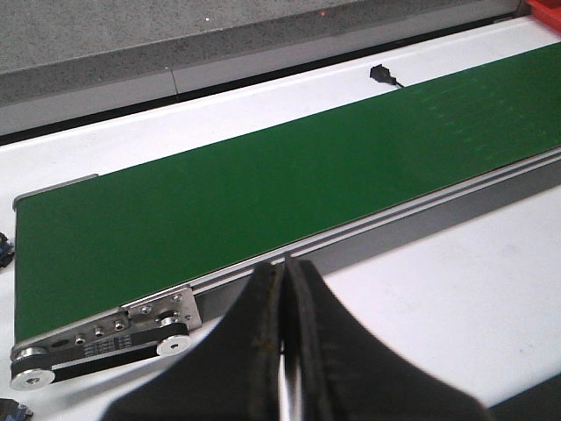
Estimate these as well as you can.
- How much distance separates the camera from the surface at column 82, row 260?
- Estimated at 0.356m.
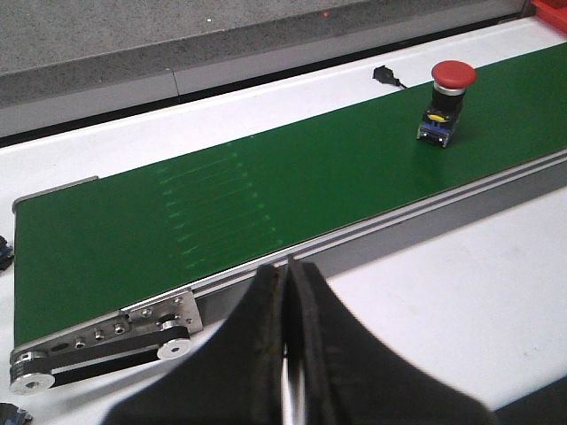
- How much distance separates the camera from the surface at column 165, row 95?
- Estimated at 0.600m.
